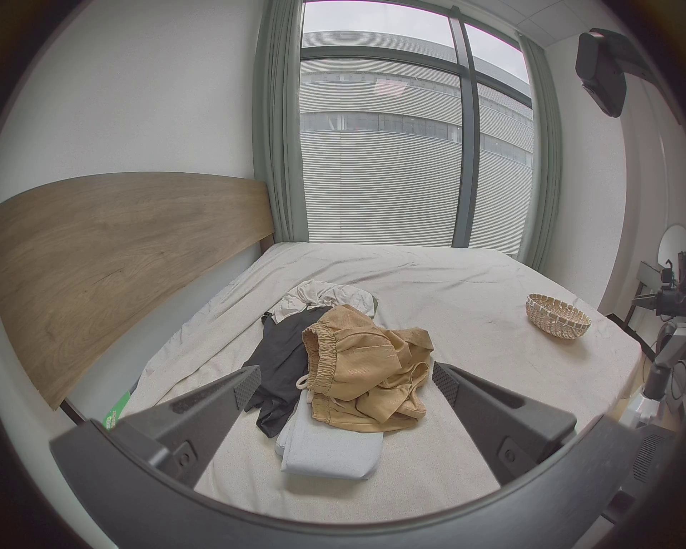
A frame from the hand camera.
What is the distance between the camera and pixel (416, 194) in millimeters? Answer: 1388
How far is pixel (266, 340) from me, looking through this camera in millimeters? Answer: 413
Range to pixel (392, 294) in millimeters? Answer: 696
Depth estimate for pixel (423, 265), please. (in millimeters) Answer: 978
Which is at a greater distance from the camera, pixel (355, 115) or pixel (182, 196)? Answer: pixel (355, 115)
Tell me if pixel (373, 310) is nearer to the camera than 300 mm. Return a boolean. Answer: False
